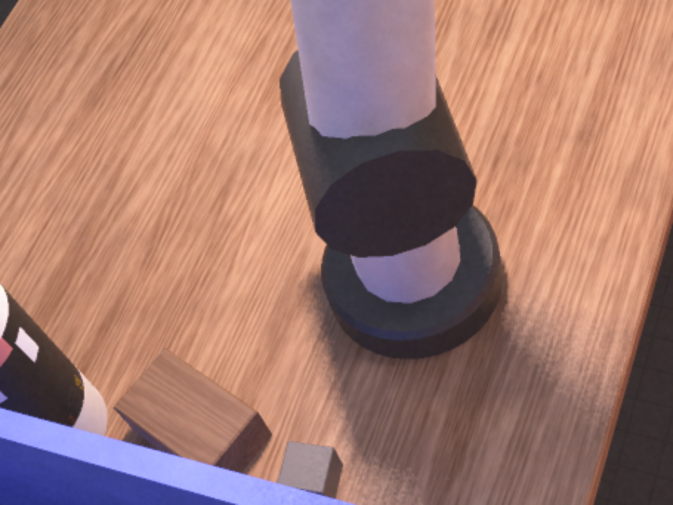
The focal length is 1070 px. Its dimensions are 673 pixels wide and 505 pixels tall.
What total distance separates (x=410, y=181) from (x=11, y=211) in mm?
419

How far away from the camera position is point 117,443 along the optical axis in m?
0.472

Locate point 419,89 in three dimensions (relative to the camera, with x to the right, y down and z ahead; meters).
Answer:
(0.042, -0.082, 0.545)

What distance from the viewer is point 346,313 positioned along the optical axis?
0.701 metres

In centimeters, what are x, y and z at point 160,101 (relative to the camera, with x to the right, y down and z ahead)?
(-14.6, -12.5, 89.0)

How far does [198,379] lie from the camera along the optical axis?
0.692 meters

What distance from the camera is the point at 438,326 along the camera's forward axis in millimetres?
683

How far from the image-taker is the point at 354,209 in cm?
57.7

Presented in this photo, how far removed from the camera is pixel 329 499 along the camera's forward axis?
17.23 inches

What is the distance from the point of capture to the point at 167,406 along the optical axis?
2.252 feet

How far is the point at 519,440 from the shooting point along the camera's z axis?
0.667 m

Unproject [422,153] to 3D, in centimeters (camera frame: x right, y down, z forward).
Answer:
(4.4, -5.1, 55.2)

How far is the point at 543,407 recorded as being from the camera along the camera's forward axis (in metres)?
0.675
